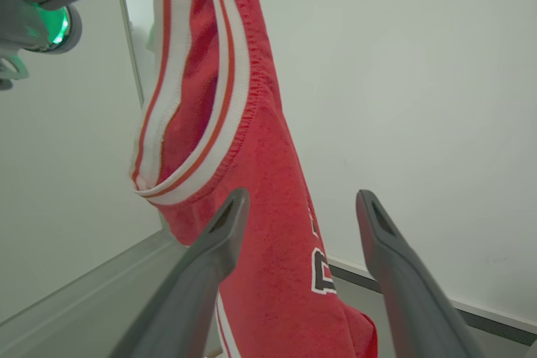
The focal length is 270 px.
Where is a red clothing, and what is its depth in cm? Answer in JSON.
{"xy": [214, 143], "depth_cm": 14.0}
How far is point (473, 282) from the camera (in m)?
0.623
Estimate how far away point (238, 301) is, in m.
0.150
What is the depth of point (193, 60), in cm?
13.6
